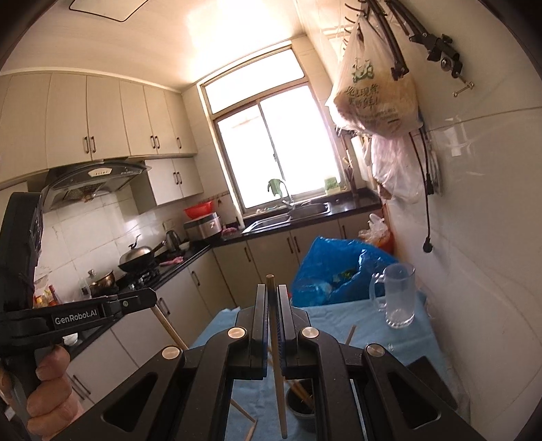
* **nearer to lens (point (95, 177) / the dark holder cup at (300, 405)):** the dark holder cup at (300, 405)
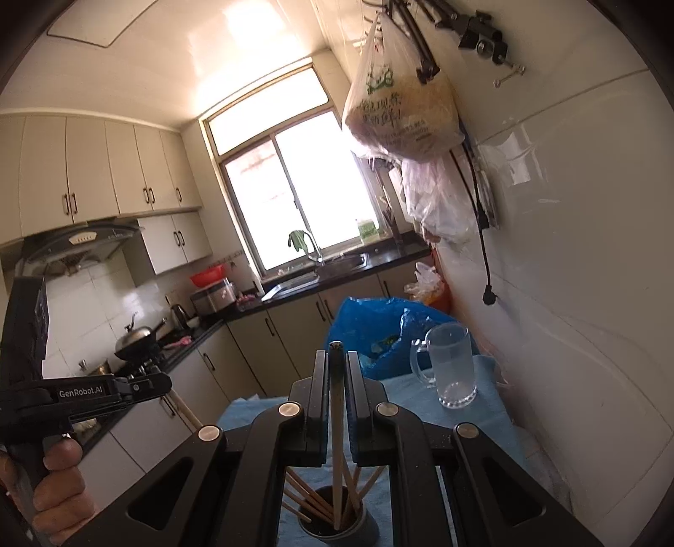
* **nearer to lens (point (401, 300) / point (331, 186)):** point (401, 300)
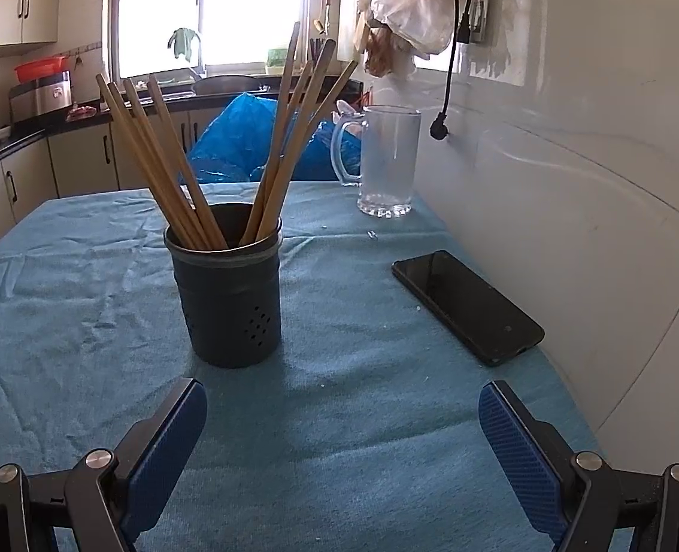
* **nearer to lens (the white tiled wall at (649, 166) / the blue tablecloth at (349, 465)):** the blue tablecloth
